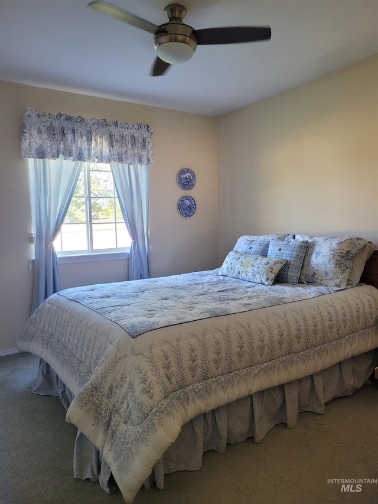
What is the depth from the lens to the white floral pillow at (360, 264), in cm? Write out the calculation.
Edge pixels: (370, 242), (348, 286)
Actual size parallel to the image plane ≈ 41.1 cm
Size in the image = sqrt((370 - 348)^2 + (286 - 242)^2) = 49 px
Focal length ≈ 360 px
Distance = focal length * actual size / size in the image = 360 * 41.1 / 49 = 302.0 cm
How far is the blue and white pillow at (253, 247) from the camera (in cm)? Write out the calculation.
Edge pixels: (235, 244), (268, 250)
Actual size parallel to the image plane ≈ 32.4 cm
Size in the image = sqrt((268 - 235)^2 + (250 - 244)^2) = 34 px
Distance = focal length * actual size / size in the image = 360 * 32.4 / 34 = 343.1 cm
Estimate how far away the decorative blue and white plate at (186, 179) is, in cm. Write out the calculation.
Edge pixels: (186, 167), (186, 191)
Actual size parallel to the image plane ≈ 29.7 cm
Size in the image = 191 - 167 = 24 px
Distance = focal length * actual size / size in the image = 360 * 29.7 / 24 = 445.5 cm
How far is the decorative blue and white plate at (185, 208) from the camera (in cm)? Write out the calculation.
Edge pixels: (187, 195), (187, 218)
Actual size parallel to the image plane ≈ 29.4 cm
Size in the image = 218 - 195 = 23 px
Distance = focal length * actual size / size in the image = 360 * 29.4 / 23 = 460.2 cm
